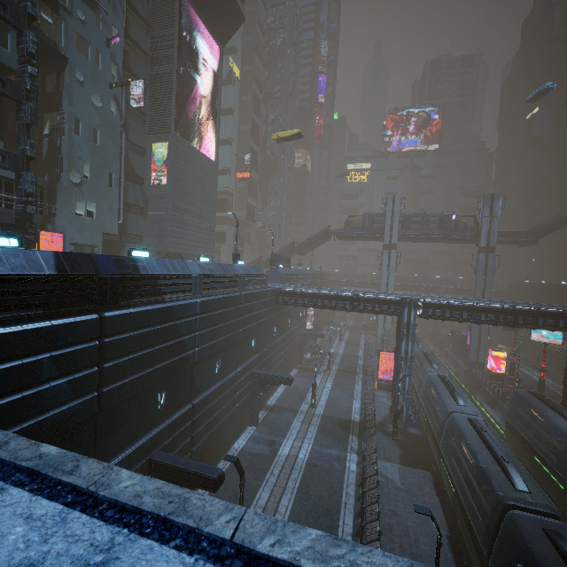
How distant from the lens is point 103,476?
2377 mm

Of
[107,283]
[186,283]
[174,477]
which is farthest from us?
[186,283]

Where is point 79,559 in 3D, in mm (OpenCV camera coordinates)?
(-1239, 1675, 1721)

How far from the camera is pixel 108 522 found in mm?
2008

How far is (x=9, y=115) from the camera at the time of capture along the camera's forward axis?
21.1 meters

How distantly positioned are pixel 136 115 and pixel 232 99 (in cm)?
3517

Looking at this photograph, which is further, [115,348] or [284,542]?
[115,348]

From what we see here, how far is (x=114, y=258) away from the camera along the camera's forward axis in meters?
11.7

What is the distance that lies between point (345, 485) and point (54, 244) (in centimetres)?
2612

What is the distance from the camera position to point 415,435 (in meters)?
25.0

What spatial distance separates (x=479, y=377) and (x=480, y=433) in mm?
28337

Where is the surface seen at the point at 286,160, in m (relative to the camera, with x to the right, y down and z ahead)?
(0.84, -33.25, 76.81)

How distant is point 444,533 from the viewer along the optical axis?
15516mm

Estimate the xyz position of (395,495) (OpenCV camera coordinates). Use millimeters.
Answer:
(7116, 13472, 18000)

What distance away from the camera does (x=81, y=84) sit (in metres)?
21.4

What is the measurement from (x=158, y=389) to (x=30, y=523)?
12954 millimetres

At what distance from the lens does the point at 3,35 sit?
55.7ft

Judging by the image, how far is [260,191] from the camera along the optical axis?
7969 centimetres

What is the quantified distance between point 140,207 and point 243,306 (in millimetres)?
17678

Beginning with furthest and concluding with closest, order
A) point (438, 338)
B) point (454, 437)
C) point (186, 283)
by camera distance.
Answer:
1. point (438, 338)
2. point (454, 437)
3. point (186, 283)

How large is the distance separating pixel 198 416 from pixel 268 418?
11236mm

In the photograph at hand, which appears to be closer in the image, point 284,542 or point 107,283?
point 284,542

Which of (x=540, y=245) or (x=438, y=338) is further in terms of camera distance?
(x=540, y=245)
